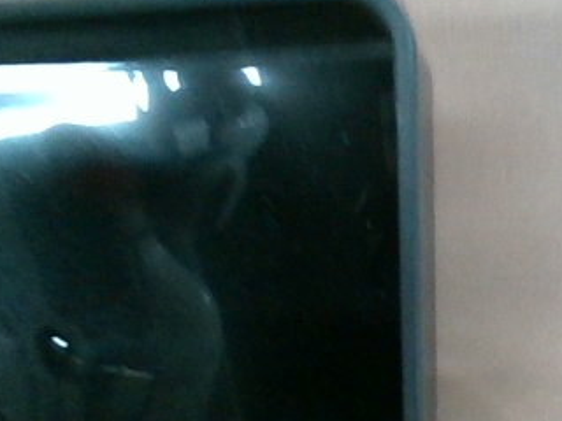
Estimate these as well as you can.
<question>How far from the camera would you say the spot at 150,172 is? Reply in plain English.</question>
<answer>The distance from the camera to the spot at 150,172 is 25.3 cm.</answer>
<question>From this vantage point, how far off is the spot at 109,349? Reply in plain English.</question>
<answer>The distance between the lens and the spot at 109,349 is 27.8 cm.</answer>
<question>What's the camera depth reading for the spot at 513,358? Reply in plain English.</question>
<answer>In camera coordinates, the spot at 513,358 has a depth of 22.9 cm.</answer>
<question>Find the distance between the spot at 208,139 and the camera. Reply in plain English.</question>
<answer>Measured from the camera, the spot at 208,139 is 24.2 cm away.</answer>
